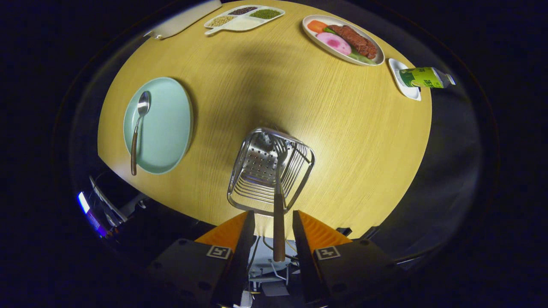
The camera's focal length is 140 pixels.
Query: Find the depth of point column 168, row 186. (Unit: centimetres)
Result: Its depth is about 25.0 cm.
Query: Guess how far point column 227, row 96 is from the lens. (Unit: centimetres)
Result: Looks like 20.4 cm.
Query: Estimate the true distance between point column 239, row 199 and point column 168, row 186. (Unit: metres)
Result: About 0.194 m.
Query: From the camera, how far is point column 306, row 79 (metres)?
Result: About 0.198 m from the camera.
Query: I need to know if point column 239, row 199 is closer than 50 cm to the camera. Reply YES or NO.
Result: YES
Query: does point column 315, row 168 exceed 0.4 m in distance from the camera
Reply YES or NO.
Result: NO
